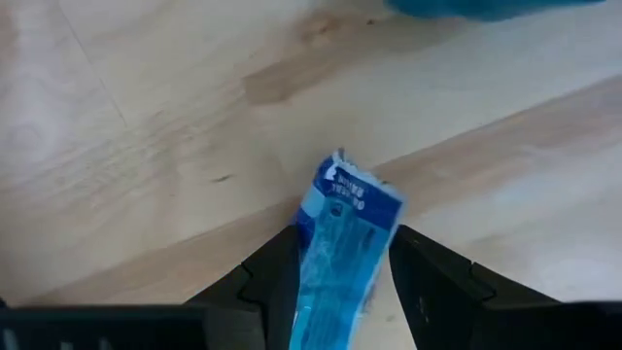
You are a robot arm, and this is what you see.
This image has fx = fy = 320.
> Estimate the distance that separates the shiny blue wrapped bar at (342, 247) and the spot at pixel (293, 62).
2.7 inches
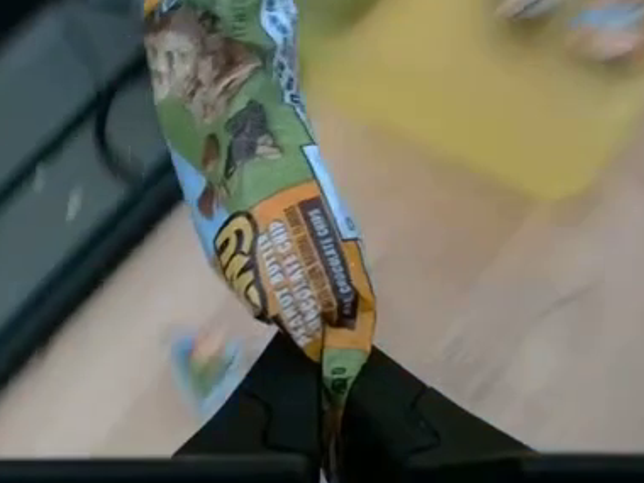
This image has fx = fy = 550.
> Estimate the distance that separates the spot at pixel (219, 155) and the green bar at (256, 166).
0.3 inches
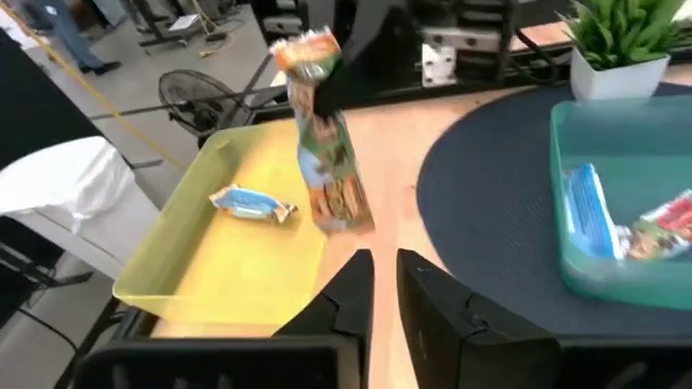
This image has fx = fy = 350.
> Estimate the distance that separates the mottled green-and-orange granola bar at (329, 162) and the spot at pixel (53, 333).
77.4 inches
